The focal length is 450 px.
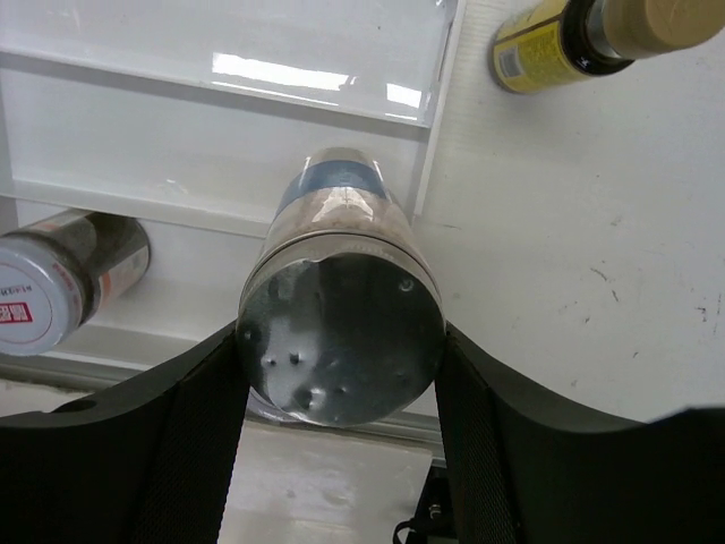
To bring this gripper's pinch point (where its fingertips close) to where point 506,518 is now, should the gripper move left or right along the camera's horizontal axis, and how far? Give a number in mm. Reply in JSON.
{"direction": "right", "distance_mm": 31}

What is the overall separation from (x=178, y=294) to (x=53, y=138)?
0.125 metres

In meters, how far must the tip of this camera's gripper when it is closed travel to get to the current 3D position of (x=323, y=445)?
0.251

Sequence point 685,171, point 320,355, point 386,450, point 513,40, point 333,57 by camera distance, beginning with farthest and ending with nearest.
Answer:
1. point 386,450
2. point 685,171
3. point 333,57
4. point 513,40
5. point 320,355

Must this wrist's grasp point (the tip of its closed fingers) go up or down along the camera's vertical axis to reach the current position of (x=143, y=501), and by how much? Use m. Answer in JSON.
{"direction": "down", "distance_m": 0.021}

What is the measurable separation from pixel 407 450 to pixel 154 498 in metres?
0.317

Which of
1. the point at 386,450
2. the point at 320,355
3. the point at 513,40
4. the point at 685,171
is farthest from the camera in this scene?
the point at 386,450

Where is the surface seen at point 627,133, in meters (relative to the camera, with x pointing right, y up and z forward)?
(0.169, 0.093, 0.281)

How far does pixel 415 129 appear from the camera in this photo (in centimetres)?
27.7

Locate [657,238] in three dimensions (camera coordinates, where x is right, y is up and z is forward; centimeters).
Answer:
(20.4, 2.8, 30.5)

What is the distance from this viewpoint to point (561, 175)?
0.954 feet

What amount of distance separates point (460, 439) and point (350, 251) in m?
0.054

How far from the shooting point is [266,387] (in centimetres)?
12.4

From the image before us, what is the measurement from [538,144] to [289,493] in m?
0.341

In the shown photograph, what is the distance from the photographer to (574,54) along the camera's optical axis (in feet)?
0.565

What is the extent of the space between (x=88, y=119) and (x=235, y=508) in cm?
33.0

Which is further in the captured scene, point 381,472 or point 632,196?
point 381,472

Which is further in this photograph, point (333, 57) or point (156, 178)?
point (156, 178)

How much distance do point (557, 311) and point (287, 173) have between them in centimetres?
21.7

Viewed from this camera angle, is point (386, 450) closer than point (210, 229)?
No

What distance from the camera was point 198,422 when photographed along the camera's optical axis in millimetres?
98

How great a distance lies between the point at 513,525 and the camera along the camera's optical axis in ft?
0.245

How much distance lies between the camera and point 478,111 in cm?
27.8

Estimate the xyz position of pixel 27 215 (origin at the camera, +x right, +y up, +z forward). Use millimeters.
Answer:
(-228, 43, 298)

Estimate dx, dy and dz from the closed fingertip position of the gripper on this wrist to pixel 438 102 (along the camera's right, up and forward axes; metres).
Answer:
(0.047, 0.112, 0.089)

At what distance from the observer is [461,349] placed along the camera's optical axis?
11.3cm

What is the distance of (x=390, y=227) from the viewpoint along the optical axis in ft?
0.441
